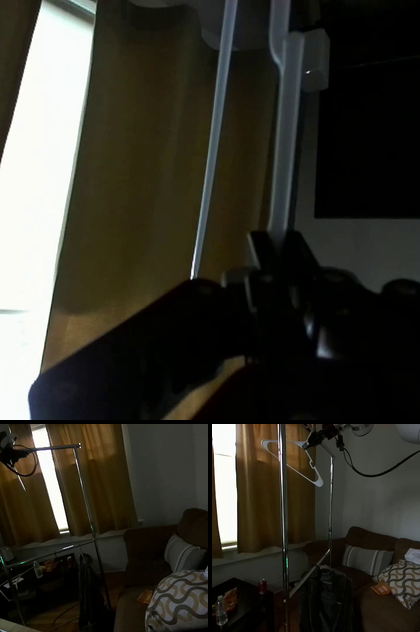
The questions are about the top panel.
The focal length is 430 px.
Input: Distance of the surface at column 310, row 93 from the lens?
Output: 1.72 meters, roughly.
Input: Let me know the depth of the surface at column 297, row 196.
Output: Estimated at 1.67 meters.
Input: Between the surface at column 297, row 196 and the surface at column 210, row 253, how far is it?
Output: Looks like 0.48 meters.
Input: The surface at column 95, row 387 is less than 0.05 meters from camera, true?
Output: no
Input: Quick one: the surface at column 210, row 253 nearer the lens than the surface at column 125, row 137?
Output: no
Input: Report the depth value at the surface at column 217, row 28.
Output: Approximately 1.55 meters.
